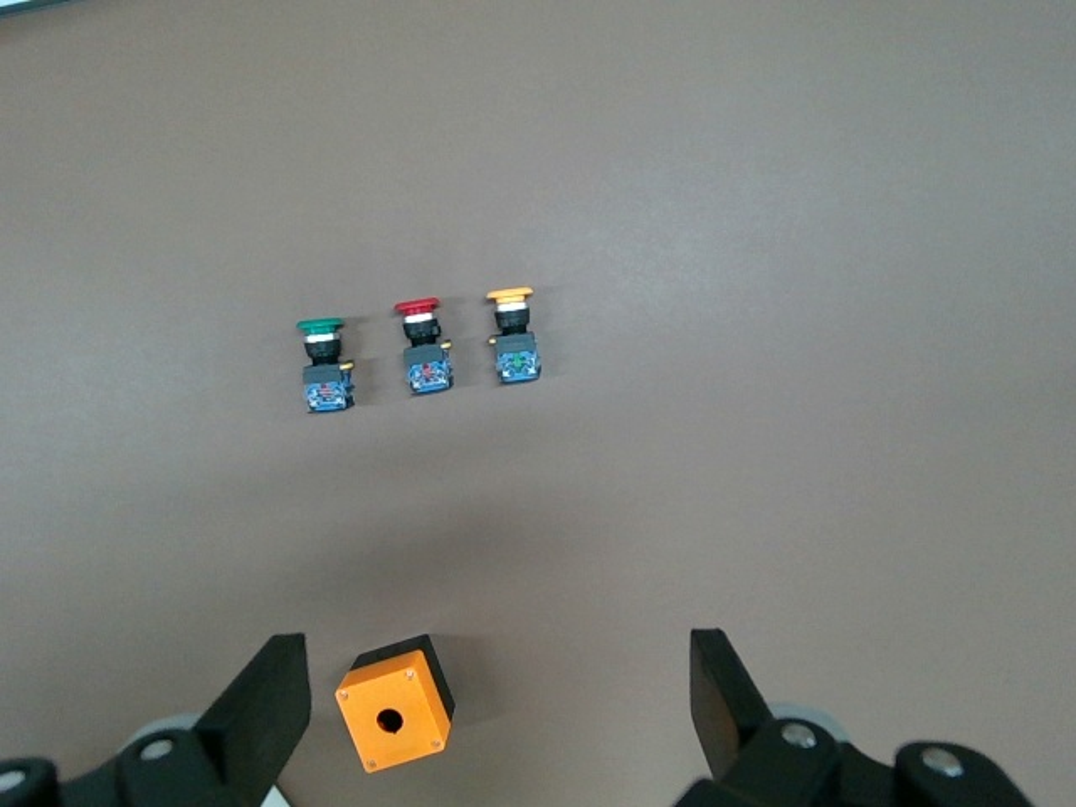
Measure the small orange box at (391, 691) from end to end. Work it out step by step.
Actual span ≈ 9.8 cm
Endpoints: (377, 649), (414, 759)
Span in pixels = √((414 - 377)² + (759 - 649)²) = 116 px
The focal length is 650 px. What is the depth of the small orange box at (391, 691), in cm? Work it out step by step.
Distance from the camera = focal length × actual span / span in pixels = 650 × 9.8 / 116 = 54.9 cm
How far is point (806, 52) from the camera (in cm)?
53.4
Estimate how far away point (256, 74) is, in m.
0.55
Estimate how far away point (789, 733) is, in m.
0.10
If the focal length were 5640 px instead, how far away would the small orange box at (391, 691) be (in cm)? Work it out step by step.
Distance from the camera = focal length × actual span / span in pixels = 5640 × 9.8 / 116 = 476.5 cm
